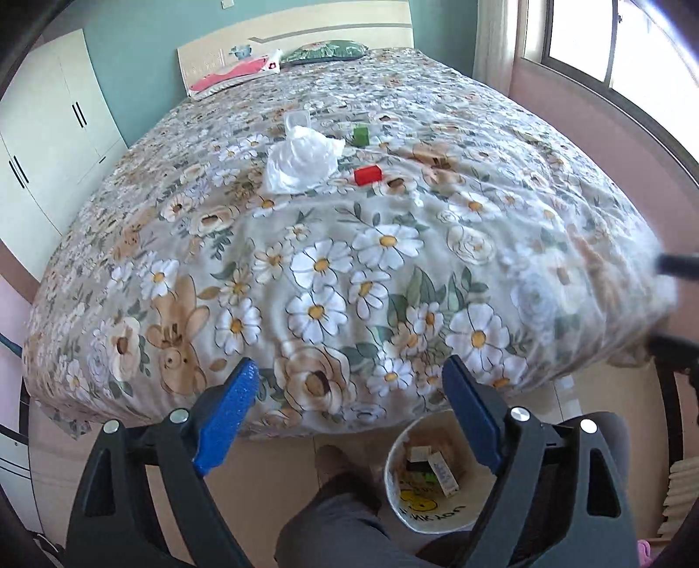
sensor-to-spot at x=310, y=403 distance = 274 mm
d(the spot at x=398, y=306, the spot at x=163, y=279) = 335 mm
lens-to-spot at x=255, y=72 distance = 1154 mm
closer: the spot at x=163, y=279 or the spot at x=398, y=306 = the spot at x=398, y=306
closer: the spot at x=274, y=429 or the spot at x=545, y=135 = the spot at x=274, y=429
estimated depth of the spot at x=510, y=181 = 386 mm
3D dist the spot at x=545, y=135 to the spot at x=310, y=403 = 843 mm
